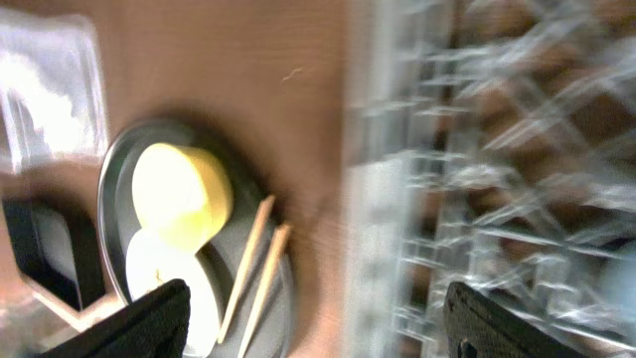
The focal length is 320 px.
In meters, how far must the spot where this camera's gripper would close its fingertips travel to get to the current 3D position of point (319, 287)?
0.24

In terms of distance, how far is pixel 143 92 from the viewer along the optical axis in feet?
1.33

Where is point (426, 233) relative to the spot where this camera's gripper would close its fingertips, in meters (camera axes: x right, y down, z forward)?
(0.088, 0.009, 0.159)

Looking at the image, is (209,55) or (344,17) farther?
(209,55)

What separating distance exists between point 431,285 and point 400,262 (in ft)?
0.10

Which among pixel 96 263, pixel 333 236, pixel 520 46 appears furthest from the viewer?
pixel 96 263

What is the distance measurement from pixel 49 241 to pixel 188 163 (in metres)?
0.56

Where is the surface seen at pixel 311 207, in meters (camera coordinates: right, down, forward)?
(-0.003, 0.028, 0.311)

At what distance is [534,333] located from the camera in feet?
0.21

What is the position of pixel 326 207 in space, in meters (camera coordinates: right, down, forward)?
(0.011, 0.027, 0.302)

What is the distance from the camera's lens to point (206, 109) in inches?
14.03

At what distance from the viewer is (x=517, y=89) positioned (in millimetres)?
205

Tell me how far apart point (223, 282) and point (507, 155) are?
33.5 cm

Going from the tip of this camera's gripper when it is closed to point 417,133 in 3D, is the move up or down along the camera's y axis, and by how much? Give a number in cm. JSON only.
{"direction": "up", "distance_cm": 6.8}

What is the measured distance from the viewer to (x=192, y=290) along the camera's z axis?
1.385 ft

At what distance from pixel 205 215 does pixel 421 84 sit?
0.23 metres

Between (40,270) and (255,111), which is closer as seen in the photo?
(255,111)

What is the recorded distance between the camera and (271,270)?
1.103 ft

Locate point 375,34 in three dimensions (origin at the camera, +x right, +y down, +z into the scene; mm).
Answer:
(46, -111, 249)

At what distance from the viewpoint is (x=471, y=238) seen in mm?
233

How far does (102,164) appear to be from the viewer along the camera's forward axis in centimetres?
49.2

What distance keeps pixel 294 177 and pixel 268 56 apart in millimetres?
117

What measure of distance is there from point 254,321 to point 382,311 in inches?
6.72

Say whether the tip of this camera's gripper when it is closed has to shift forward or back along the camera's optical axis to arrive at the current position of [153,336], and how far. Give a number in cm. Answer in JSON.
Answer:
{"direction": "back", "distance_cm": 1.9}

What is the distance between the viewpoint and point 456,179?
0.23 meters

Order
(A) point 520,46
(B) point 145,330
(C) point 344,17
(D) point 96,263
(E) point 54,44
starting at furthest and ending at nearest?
(D) point 96,263 → (E) point 54,44 → (C) point 344,17 → (A) point 520,46 → (B) point 145,330

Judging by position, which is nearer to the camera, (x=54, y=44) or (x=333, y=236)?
(x=333, y=236)
